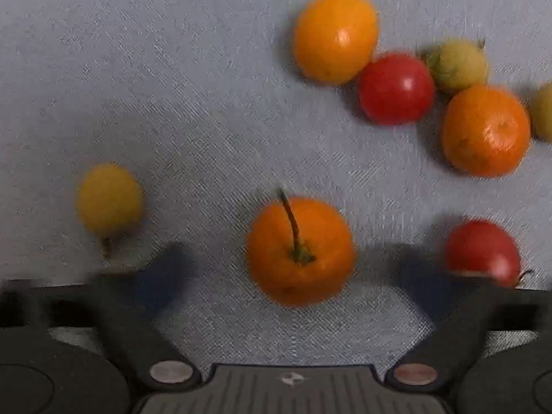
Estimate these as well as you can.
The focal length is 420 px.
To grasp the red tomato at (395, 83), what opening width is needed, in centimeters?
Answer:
About 3.2 centimeters
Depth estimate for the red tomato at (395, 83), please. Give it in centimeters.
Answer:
About 16.0 centimeters
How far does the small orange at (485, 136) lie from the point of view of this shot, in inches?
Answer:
About 5.9 inches
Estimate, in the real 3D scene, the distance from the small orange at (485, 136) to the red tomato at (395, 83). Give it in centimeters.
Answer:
About 4.1 centimeters
